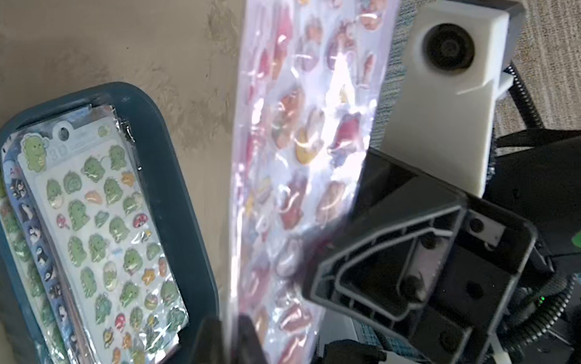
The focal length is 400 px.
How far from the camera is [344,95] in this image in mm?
120

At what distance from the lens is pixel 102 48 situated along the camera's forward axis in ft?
1.169

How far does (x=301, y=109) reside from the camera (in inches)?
4.31

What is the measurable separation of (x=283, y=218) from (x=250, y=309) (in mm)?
26

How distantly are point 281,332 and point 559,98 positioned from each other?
0.625m

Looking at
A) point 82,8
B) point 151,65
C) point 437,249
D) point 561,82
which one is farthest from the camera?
point 561,82

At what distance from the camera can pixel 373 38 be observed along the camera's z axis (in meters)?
0.121

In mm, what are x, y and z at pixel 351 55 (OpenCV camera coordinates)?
(17, -35, 116)

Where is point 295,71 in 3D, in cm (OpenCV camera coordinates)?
(0.1, -2.7, 10.2)

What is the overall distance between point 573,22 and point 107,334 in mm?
658

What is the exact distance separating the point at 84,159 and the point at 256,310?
230mm

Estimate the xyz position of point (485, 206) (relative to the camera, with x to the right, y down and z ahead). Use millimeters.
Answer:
(79, 7, 183)

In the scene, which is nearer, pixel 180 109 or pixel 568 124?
pixel 180 109

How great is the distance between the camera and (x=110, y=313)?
0.309 meters

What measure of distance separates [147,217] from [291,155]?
10.54 inches

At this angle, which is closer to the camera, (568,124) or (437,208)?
(437,208)

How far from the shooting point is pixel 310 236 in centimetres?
13.6

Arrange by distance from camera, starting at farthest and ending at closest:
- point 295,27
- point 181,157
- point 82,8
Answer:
point 181,157 → point 82,8 → point 295,27

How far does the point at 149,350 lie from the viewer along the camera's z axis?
341 mm

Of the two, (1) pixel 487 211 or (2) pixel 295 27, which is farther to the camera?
(1) pixel 487 211

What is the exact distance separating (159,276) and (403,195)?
25.0cm

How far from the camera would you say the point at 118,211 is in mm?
320

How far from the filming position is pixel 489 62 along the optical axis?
17.5 centimetres
